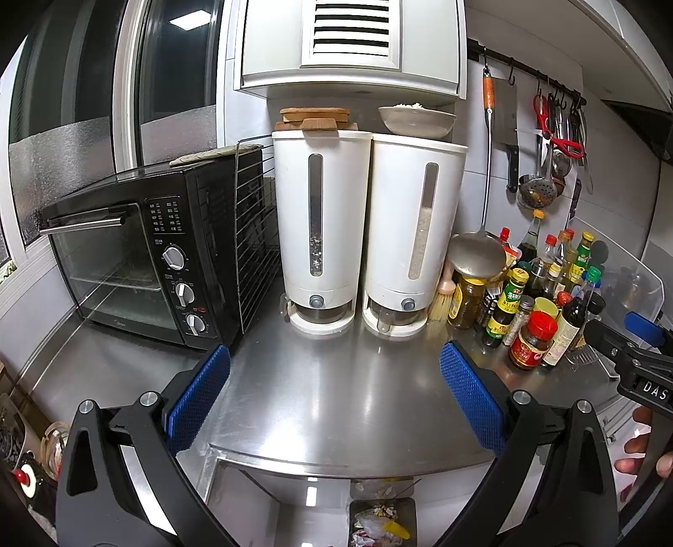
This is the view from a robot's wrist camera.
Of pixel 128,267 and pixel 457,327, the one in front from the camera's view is pixel 128,267.
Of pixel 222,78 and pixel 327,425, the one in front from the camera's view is pixel 327,425.
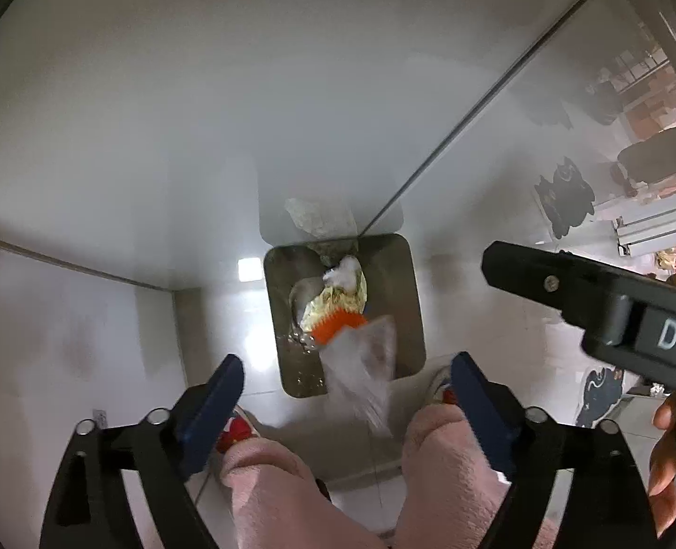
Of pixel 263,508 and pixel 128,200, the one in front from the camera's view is pixel 128,200.
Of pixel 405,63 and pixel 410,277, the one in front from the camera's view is pixel 405,63.
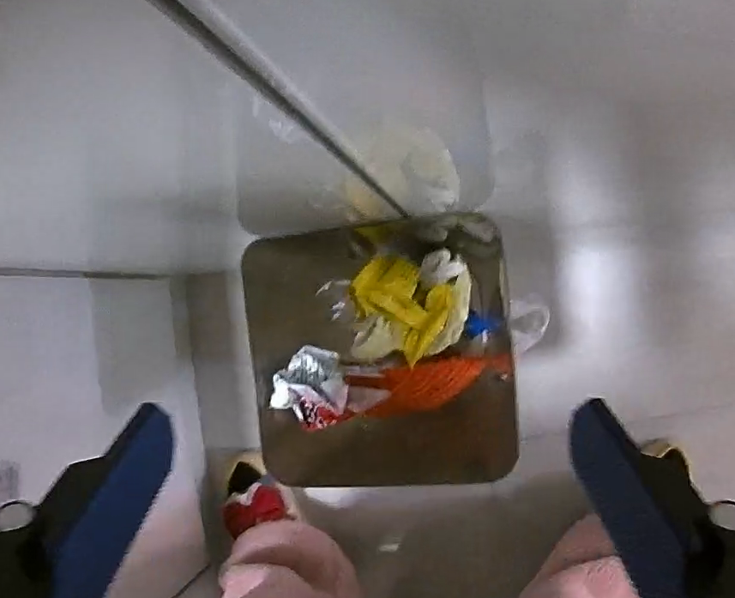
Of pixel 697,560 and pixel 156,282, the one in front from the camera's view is pixel 697,560.
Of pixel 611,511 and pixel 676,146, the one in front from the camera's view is pixel 611,511.
